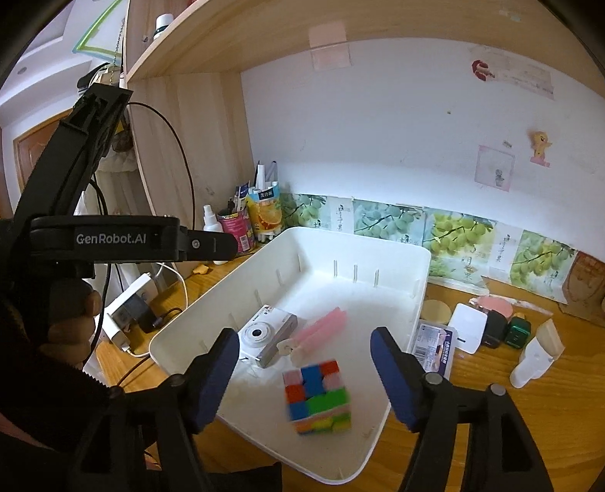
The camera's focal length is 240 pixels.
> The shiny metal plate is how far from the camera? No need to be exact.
I can't tell, because I don't see any shiny metal plate.
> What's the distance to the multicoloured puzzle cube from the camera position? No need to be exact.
Around 17 cm.
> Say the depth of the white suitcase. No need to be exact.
I can't answer that: there isn't a white suitcase in the photo.
